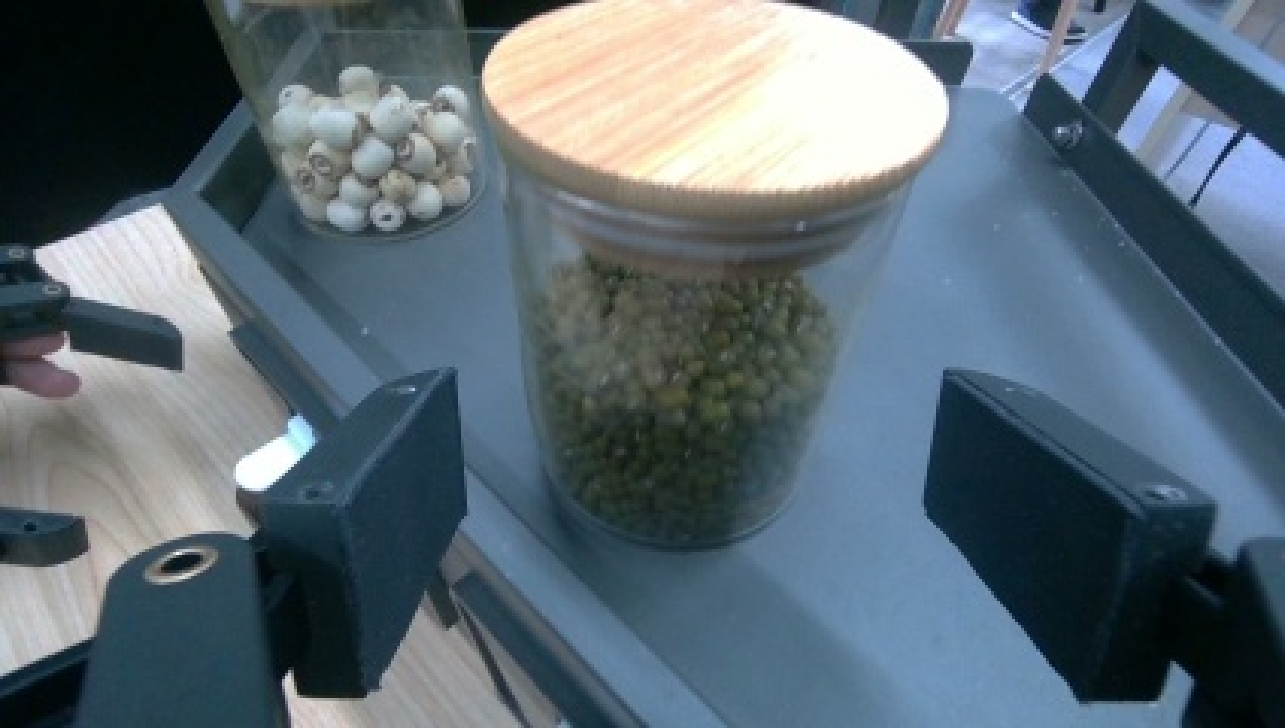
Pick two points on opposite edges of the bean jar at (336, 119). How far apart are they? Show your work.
True size ≈ 6.4 cm
Opposite edges: (256, 119), (474, 119)
Size in pixels = 474 - 256 = 218 px
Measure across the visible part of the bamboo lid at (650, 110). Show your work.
True size ≈ 6.6 cm
Opposite edges: (489, 110), (947, 110)
Size in pixels = 947 - 489 = 458 px
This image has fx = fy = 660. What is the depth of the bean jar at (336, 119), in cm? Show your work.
Distance = focal length * true size / size in pixels = 660 * 6.4 / 218 = 19.4 cm
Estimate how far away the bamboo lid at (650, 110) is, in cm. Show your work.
Distance = focal length * true size / size in pixels = 660 * 6.6 / 458 = 9.5 cm
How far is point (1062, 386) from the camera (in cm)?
18.5
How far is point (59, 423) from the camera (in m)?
0.31
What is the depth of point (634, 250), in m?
0.09
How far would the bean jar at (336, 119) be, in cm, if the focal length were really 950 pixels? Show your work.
Distance = focal length * true size / size in pixels = 950 * 6.4 / 218 = 27.9 cm
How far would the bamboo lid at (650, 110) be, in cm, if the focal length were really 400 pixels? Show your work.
Distance = focal length * true size / size in pixels = 400 * 6.6 / 458 = 5.8 cm
